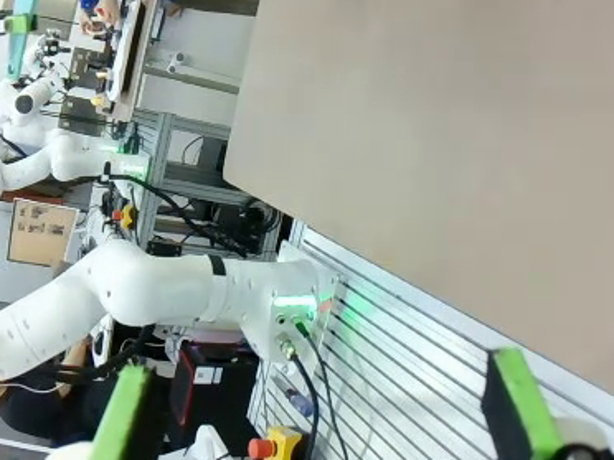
From the camera, how far is the spot at pixel column 291, row 419, in centimeters? Format: JSON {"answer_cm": 109.1}
What is the direct line distance between the spot at pixel column 291, row 419 and the spot at pixel column 423, row 109, in centimeters? Format: JSON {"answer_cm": 68.3}
Calculate the distance from the spot at pixel column 149, row 200 to the spot at pixel column 311, row 312. (Unit: centimeters) Format: JSON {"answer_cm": 148.3}
